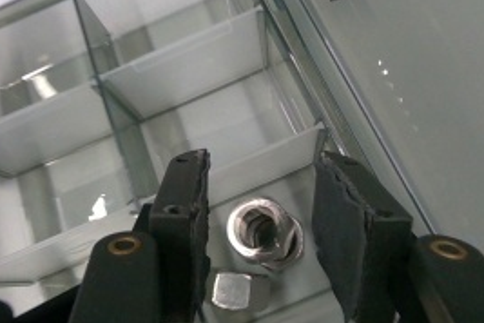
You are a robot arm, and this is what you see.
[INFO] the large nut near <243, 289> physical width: 12 millimeters
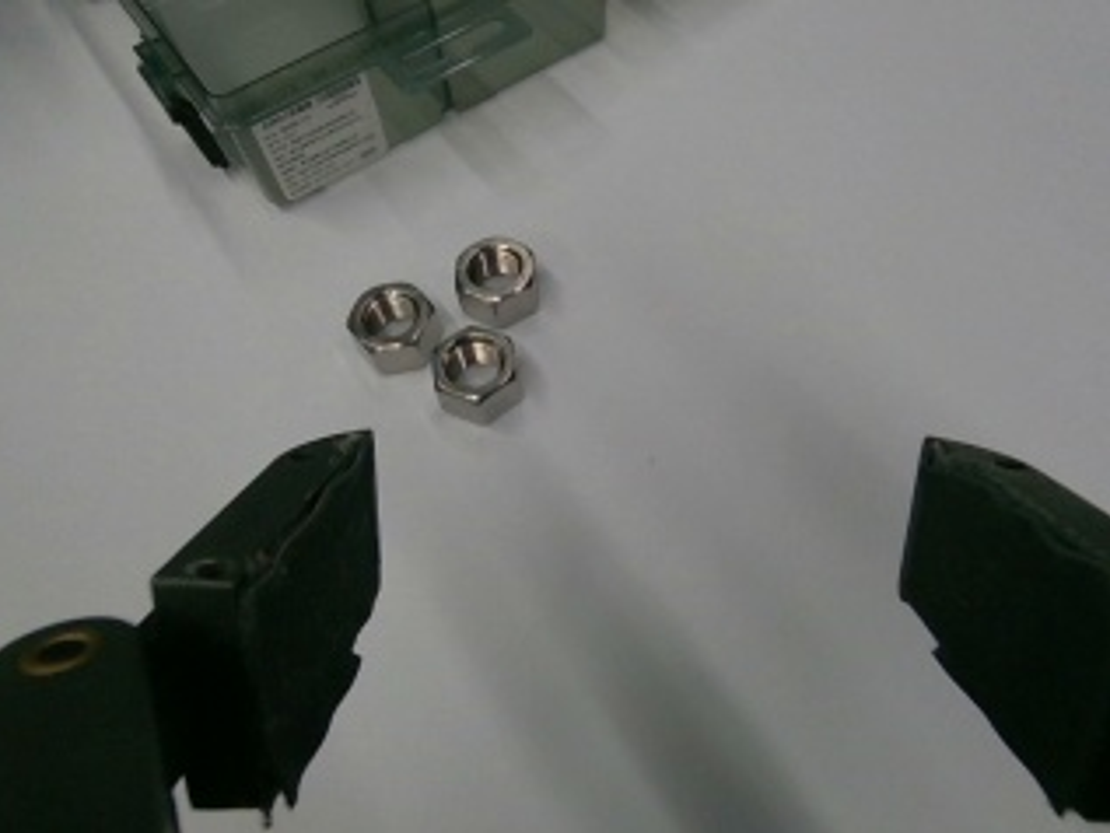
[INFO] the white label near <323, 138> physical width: 34 millimeters
